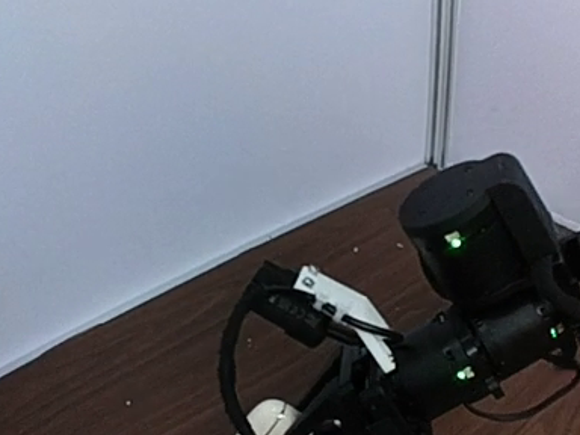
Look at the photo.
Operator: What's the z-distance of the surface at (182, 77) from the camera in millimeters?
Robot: 562 mm.
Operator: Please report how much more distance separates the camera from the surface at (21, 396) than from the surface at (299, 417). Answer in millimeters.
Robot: 175 mm.
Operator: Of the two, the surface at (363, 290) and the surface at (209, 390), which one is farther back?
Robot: The surface at (363, 290).
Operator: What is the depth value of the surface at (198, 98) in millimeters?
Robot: 584 mm.
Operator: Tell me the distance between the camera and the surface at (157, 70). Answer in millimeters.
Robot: 540 mm.
